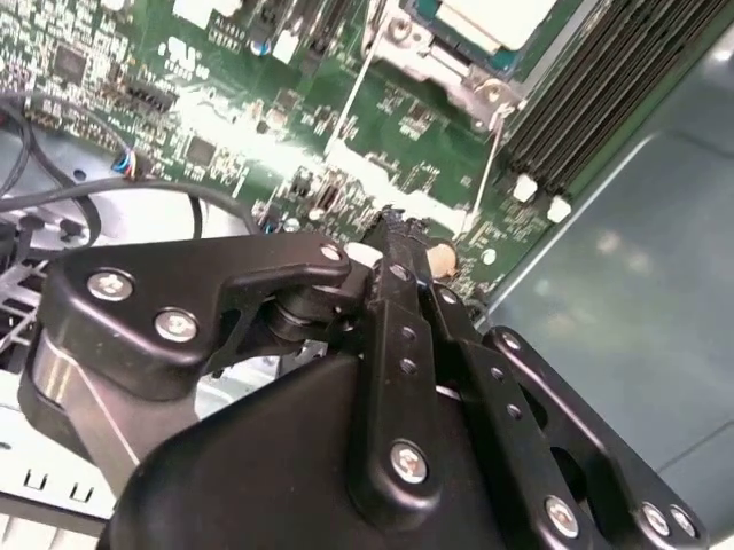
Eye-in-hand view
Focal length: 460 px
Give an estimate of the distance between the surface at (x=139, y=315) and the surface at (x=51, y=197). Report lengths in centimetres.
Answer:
approx. 16.2cm
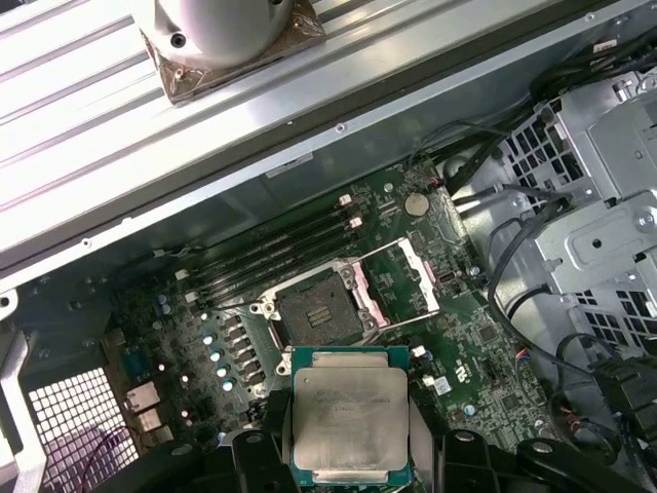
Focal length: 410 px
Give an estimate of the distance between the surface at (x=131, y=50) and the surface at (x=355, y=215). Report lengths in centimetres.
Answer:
approx. 27.5cm
